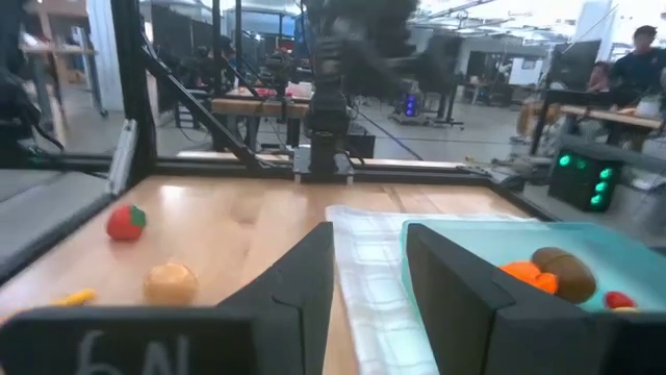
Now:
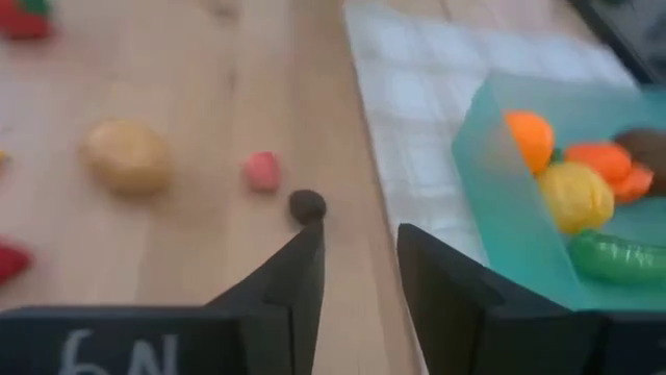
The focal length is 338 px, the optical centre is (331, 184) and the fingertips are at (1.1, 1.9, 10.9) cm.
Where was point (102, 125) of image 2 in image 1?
[156, 266]
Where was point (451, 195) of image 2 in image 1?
[401, 306]
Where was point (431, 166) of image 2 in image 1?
[386, 290]
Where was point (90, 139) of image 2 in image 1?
[148, 273]
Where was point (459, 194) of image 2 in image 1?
[408, 305]
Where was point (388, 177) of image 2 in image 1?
[350, 296]
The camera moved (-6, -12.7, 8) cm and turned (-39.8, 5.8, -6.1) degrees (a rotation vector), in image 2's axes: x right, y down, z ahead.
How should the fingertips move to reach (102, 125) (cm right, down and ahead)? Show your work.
Match in image 1: (156, 266)
Lens distortion: small
Without the rotation = (156, 266) rotated by (39.8, -5.8, 6.1) degrees = (92, -11)
Shift in y = -11 - 125 = -136 px
Pixels from centre = -11 - 184 = -195 px
Depth = (focal length · move down - pixels from centre · move ahead) / shift = (338 · (-12.7) - (-195) · 8) / (-136) = (-4292.6 - (-1560)) / (-136) = -2732.6 / (-136) = 20.1 cm
Right of the camera ≈ -13.8 cm
Down from the camera ≈ -3.5 cm
From the fingertips = (right, down, depth) - fingertips = (-13.8, -3.5, 20.1) - (1.1, 1.9, 10.9) = (-14.9, -5.4, 9.2) cm
Between the fingers? no
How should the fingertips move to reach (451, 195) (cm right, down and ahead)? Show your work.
Match in image 1: (401, 306)
Lens distortion: small
Without the rotation = (401, 306) rotated by (39.8, -5.8, 6.1) degrees = (364, 66)
Shift in y = 66 - 195 = -129 px
Pixels from centre = 66 - 184 = -118 px
Depth = (focal length · move down - pixels from centre · move ahead) / shift = (338 · (-12.7) - (-118) · 8) / (-129) = (-4292.6 - (-944)) / (-129) = -3348.6 / (-129) = 26.0 cm
Right of the camera = (x - centre x) · depth / focal length = (451 - 331) · 26.0 / 338 = 9.2 cm
Down from the camera = (y - centre y) · depth / focal length = (195 - 184) · 26.0 / 338 = 0.8 cm
From the fingertips = (right, down, depth) - fingertips = (9.2, 0.8, 26.0) - (1.1, 1.9, 10.9) = (8.1, -1.1, 15.1) cm
Between the fingers? no
